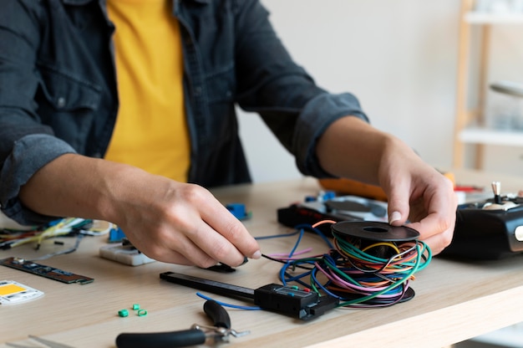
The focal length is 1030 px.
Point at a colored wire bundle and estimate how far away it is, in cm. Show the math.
Location: (358, 269)
Opposite edges: (280, 271), (427, 264)
Span in pixels = √((427 − 280)² + (271 − 264)²) = 147 px
True span ≈ 15.5 cm
Depth = focal length × true span ÷ span in pixels = 1030 × 15.5 ÷ 147 = 108.6 cm
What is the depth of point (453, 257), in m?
1.248
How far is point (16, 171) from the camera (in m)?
1.292
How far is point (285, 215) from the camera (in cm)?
143.8
